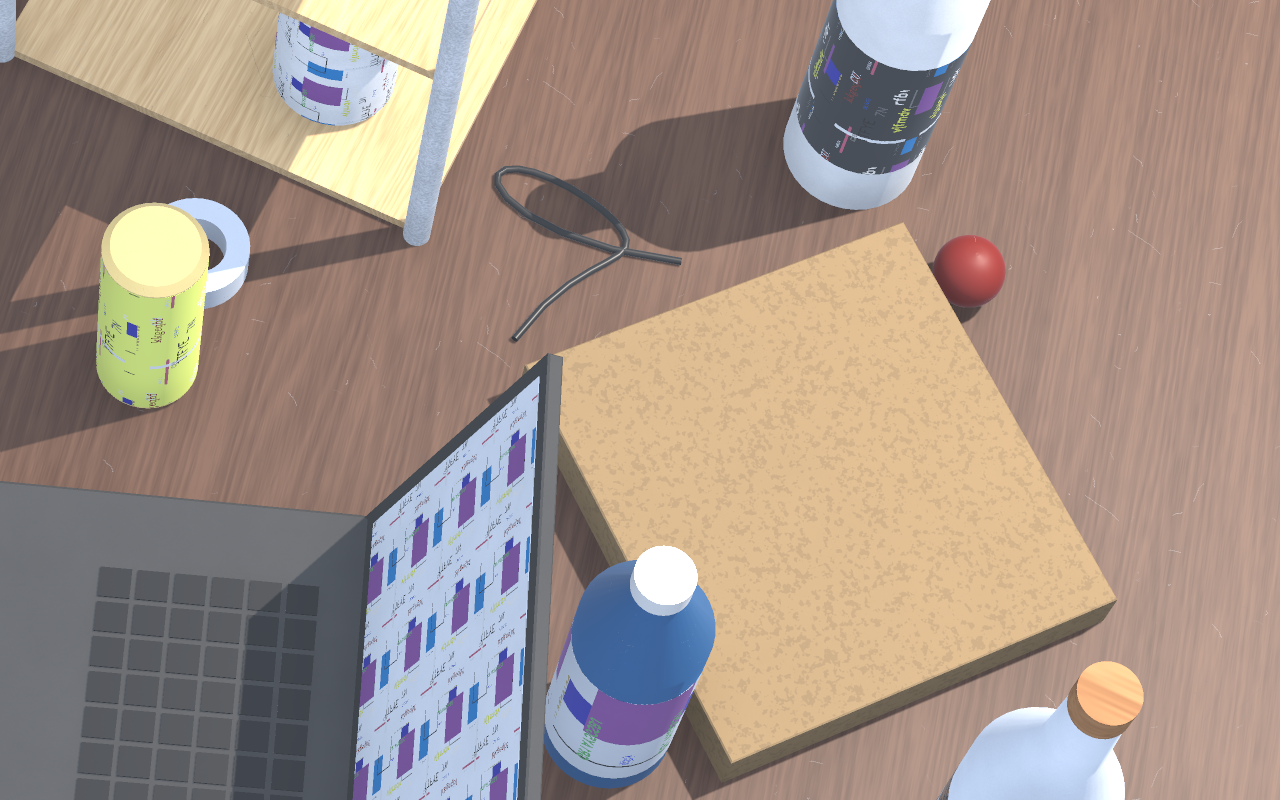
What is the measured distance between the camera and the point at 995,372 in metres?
2.041

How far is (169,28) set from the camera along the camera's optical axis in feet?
6.724

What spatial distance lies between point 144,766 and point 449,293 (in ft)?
1.046

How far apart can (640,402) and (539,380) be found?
0.207 m

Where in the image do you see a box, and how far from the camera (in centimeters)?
[825, 494], 195.9 centimeters

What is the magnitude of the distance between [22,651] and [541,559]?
1.022ft

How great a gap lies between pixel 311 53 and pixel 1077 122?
1.463 feet

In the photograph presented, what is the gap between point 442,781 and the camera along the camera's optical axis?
175.6 centimetres

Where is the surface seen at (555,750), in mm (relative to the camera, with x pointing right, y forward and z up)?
(-43, 1893, -177)

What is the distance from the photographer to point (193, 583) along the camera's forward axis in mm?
1902

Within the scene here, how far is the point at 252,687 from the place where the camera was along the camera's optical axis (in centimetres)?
188.3

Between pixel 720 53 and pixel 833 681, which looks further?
pixel 720 53

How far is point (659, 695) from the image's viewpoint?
1.789 meters

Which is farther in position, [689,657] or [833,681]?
[833,681]

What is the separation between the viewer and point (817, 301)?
200.8cm

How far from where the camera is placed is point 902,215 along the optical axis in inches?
81.70

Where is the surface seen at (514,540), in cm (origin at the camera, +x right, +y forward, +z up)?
(-5.8, 174.5, -6.5)

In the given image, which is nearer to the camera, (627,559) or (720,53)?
(627,559)
